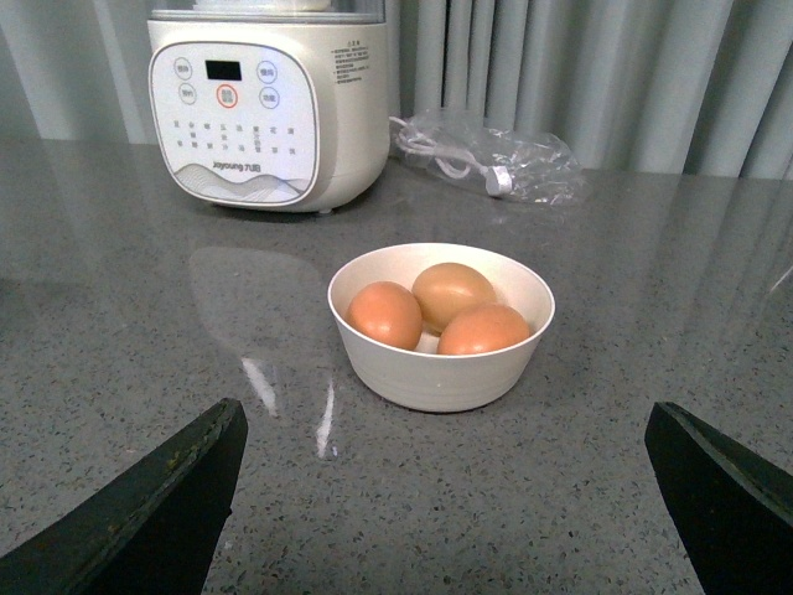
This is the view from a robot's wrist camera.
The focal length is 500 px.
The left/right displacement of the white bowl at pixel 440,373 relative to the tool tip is 11 millimeters right.
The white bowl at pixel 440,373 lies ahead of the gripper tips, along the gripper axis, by 101 millimeters.
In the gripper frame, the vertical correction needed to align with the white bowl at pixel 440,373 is 68 millimeters down.
